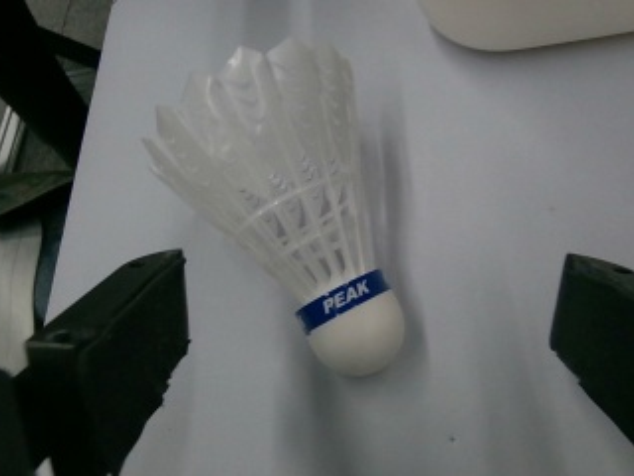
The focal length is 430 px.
Of the spot at (286,183) and the spot at (460,36), the one in front from the camera's view is the spot at (286,183).
When the spot at (529,82) and the spot at (379,407) are compared by camera distance, the farther is the spot at (529,82).
From the viewpoint of this photo, the spot at (264,284) is 13.9cm away.
Comparing the spot at (458,183) and the spot at (66,375), the more distant object is the spot at (458,183).
